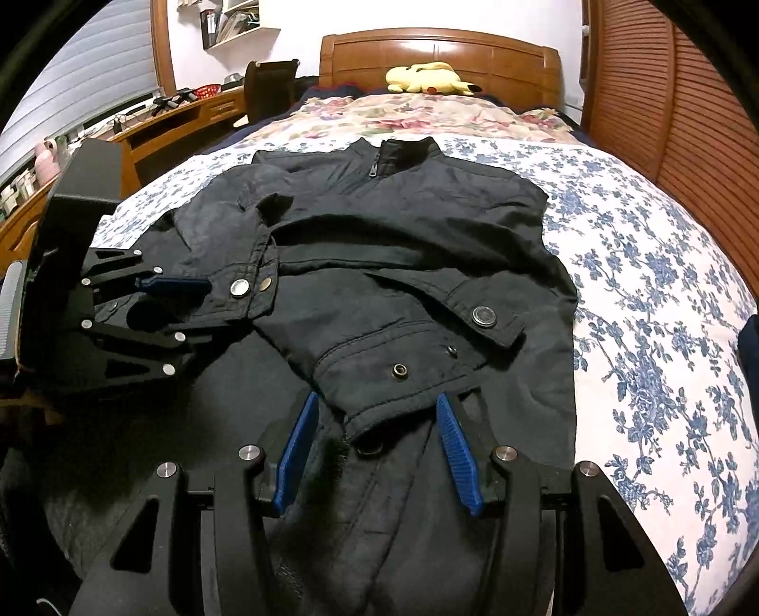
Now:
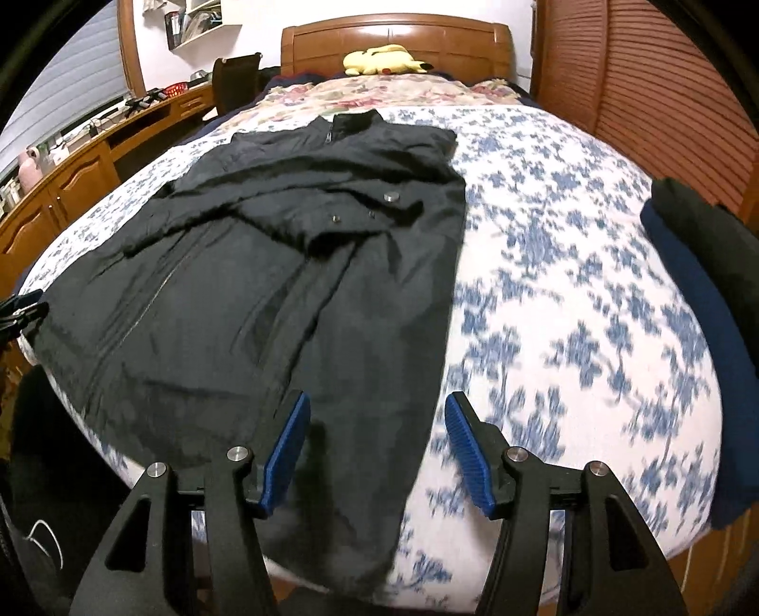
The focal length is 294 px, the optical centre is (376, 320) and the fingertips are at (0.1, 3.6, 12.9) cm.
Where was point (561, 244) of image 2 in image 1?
[670, 388]
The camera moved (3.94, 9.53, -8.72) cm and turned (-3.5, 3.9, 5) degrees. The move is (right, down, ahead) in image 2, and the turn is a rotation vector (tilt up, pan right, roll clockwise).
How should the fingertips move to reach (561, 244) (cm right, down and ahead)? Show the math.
Same point in image 1: (670, 388)
Lens distortion: too large to triangulate
Depth ≈ 22.6 cm
Right of the camera ≈ 17.1 cm
Down from the camera ≈ -7.0 cm
Offset = (right, down, depth) - fingertips = (17.1, -7.0, 22.6) - (0.1, 3.6, 12.9) = (17.0, -10.6, 9.7) cm
Between the fingers? no
